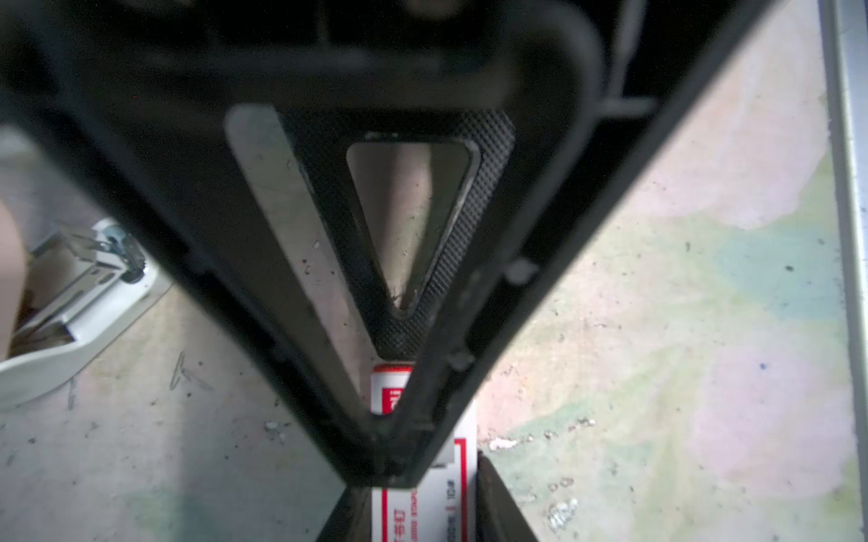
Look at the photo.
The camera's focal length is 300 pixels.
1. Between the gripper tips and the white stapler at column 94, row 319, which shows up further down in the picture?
the gripper tips
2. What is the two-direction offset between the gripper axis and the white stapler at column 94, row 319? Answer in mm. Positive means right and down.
(-103, -38)
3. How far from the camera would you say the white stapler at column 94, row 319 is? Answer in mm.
97
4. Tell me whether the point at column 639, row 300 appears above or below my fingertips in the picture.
above
